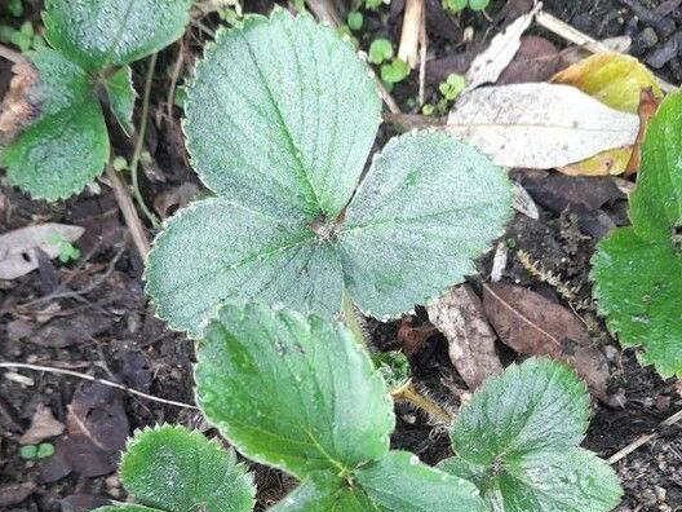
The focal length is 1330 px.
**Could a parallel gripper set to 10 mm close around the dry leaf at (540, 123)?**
No

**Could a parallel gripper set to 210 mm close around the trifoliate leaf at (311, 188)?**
Yes

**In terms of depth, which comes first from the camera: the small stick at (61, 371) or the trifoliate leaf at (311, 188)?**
The trifoliate leaf

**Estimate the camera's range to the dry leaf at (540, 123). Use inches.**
18.2 in

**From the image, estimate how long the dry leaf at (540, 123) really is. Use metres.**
0.067 m

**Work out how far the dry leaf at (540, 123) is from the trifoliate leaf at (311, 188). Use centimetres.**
10.9 cm

